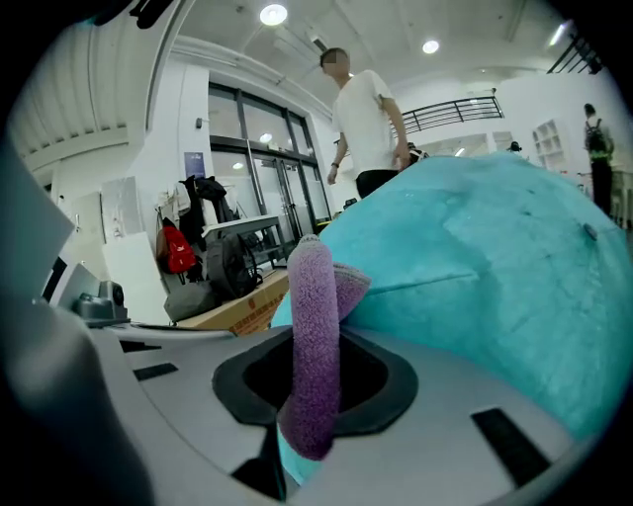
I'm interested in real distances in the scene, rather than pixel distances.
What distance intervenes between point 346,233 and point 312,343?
6.92 inches

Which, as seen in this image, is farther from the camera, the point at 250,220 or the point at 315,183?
the point at 315,183

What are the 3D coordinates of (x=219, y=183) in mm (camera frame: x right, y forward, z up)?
(-1354, 1678, 902)

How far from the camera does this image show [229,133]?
233.3 centimetres

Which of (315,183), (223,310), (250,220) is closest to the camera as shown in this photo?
(223,310)

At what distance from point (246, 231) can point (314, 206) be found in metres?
3.299

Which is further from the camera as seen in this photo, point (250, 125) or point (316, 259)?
point (250, 125)

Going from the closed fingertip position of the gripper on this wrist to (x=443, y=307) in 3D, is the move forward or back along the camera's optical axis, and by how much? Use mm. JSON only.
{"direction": "back", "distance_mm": 29}

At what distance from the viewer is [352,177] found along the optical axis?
5903mm

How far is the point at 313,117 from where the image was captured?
412.8 centimetres

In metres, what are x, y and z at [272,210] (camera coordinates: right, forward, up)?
(-1.042, 3.133, 0.866)

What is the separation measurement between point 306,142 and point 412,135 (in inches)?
138.26

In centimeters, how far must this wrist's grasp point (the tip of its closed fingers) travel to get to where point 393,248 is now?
9.9

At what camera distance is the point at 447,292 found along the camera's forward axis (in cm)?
8.0

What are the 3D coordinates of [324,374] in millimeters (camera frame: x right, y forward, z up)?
(3, 76, -76)

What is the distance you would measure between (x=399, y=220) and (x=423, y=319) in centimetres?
10.5

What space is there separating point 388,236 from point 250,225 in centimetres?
132.6

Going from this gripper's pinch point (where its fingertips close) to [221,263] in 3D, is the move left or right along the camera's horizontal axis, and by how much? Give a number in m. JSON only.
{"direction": "left", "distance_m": 0.580}

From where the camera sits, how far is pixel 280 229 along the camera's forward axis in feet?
5.086

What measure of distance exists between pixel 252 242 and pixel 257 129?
2.956 m

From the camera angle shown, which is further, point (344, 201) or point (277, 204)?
point (344, 201)

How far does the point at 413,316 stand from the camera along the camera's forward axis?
8.9 cm

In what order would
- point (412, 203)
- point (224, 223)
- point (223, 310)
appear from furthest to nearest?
1. point (224, 223)
2. point (223, 310)
3. point (412, 203)

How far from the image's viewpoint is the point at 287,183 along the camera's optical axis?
3458mm

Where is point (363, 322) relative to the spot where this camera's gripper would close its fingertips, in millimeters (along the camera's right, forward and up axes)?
(44, 9, -8)

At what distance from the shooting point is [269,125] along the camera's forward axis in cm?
315.4

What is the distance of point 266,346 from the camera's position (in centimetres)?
7.2
